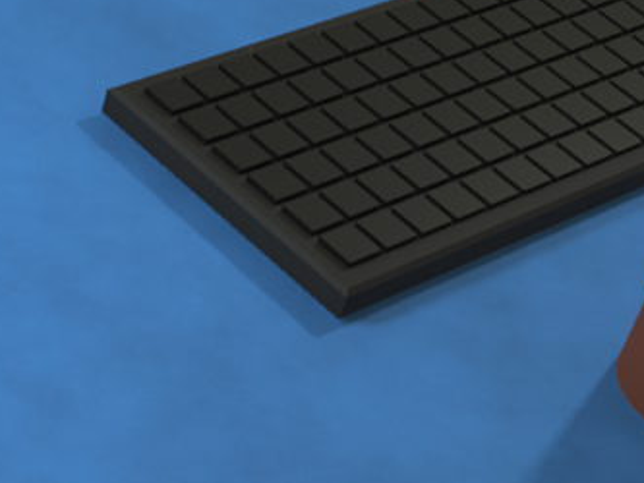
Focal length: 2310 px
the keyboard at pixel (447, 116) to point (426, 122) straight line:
11 mm
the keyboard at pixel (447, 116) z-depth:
892 mm
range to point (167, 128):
841 mm
